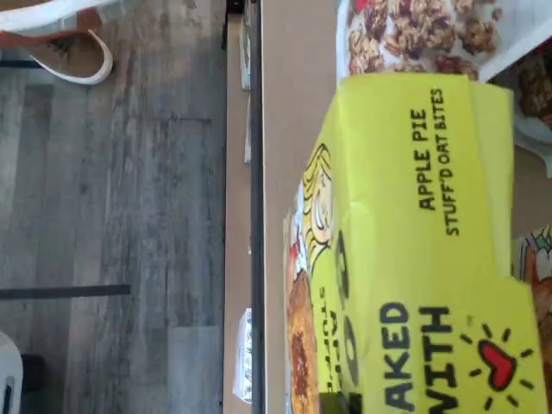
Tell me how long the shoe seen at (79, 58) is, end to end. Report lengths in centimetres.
Approximately 12.9 cm.
